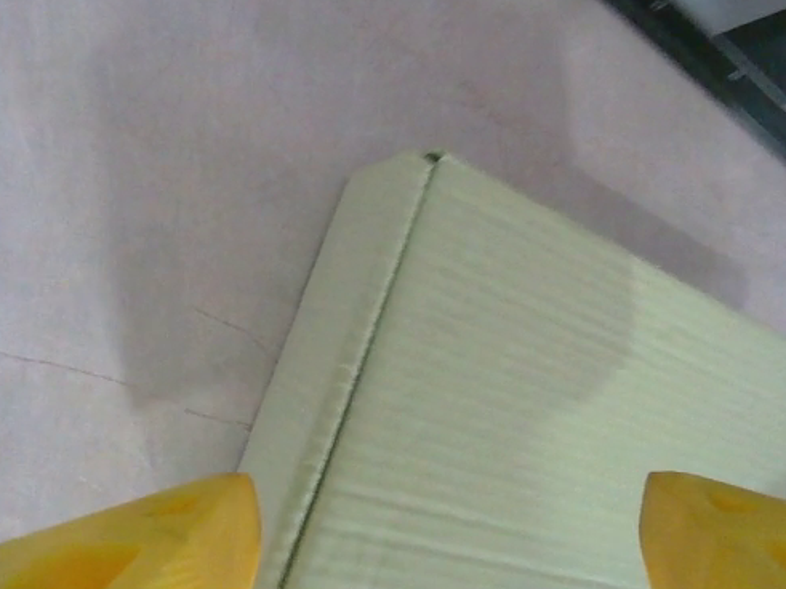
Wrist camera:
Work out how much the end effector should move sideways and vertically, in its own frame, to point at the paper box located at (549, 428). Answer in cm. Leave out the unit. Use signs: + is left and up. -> -2, -2
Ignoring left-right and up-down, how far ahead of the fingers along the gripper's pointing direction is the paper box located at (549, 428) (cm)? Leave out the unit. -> 4
